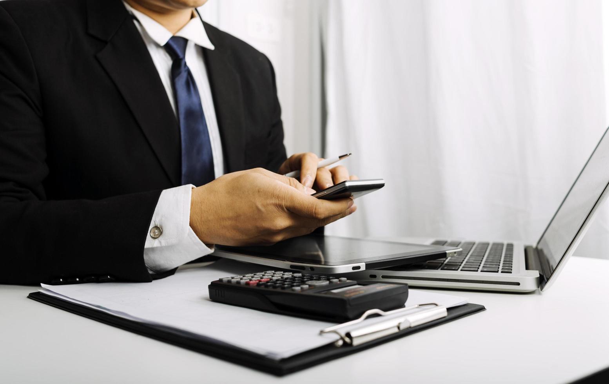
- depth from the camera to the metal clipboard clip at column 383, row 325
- ~55cm
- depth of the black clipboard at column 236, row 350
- ~52cm
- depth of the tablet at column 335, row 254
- ~80cm
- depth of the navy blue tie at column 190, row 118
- ~114cm
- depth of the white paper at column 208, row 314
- ~60cm
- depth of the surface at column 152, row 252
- ~80cm
